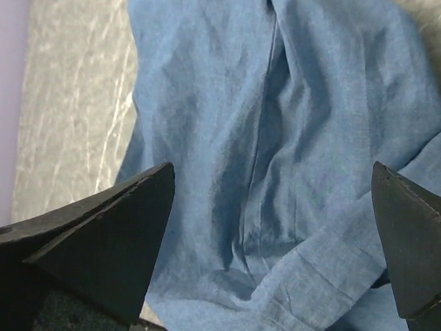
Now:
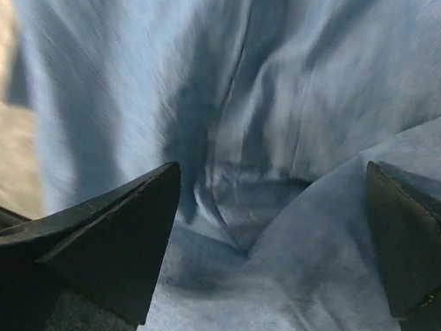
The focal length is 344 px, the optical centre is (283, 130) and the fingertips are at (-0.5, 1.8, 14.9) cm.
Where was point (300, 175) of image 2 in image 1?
[302, 235]
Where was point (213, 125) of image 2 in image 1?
[244, 199]
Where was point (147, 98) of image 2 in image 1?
[205, 180]
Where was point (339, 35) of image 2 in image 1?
[311, 140]
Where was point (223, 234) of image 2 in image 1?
[248, 278]
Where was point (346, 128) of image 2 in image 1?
[324, 198]
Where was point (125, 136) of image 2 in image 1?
[190, 206]
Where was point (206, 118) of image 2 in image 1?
[239, 194]
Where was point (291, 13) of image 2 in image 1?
[284, 131]
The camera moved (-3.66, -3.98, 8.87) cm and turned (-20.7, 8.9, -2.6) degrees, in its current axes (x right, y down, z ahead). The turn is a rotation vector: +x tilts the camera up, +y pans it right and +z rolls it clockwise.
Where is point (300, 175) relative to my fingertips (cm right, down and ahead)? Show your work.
Match in image 1: (302, 235)
Lens distortion: small
With the camera's turn undone = (302, 235) rotated by (20.7, -8.9, 2.6) degrees = (246, 107)
Parallax in y = 107 − 175 = -68 px
Pixels from centre = 107 − 130 = -23 px
Depth = (focal length × move down − pixels from centre × move ahead) ÷ parallax = (344 × (-3.98) − (-23) × 8.87) ÷ (-68) = (-1369.12 − (-204.01)) ÷ (-68) = -1165.11 ÷ (-68) = 17.1 cm
Right of the camera = (x − centre x) × depth ÷ focal length = (300 − 283) × 17.1 ÷ 344 = 0.8 cm
Down from the camera = (y − centre y) × depth ÷ focal length = (175 − 130) × 17.1 ÷ 344 = 2.2 cm
From the fingertips = (right, down, depth) − fingertips = (0.8, 2.2, 17.1) − (-0.5, 1.8, 14.9) = (1.3, 0.4, 2.2) cm
Between the fingers? no
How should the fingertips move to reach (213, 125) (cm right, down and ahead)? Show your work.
Match in image 1: (244, 199)
Lens distortion: small
With the camera's turn undone = (244, 199) rotated by (20.7, -8.9, 2.6) degrees = (188, 70)
Parallax in y = 70 − 125 = -55 px
Pixels from centre = 70 − 130 = -60 px
Depth = (focal length × move down − pixels from centre × move ahead) ÷ parallax = (344 × (-3.98) − (-60) × 8.87) ÷ (-55) = (-1369.12 − (-532.2)) ÷ (-55) = -836.92 ÷ (-55) = 15.2 cm
Right of the camera = (x − centre x) × depth ÷ focal length = (213 − 283) × 15.2 ÷ 344 = -3.1 cm
Down from the camera = (y − centre y) × depth ÷ focal length = (125 − 130) × 15.2 ÷ 344 = -0.2 cm
From the fingertips = (right, down, depth) − fingertips = (-3.1, -0.2, 15.2) − (-0.5, 1.8, 14.9) = (-2.6, -2.0, 0.3) cm
Between the fingers? no
